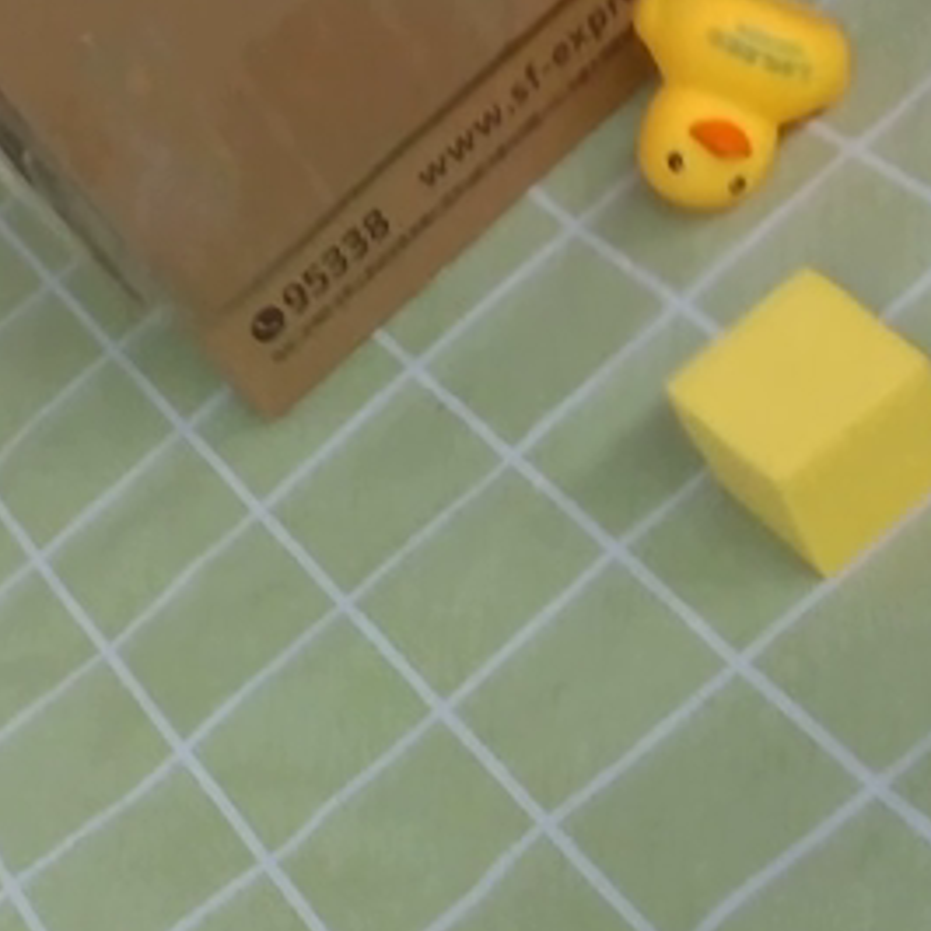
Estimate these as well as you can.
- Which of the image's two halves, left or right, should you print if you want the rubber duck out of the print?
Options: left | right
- left
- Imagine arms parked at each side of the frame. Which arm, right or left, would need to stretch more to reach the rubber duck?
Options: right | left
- left
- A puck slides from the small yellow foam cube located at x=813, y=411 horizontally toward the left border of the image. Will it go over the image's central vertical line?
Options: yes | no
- yes
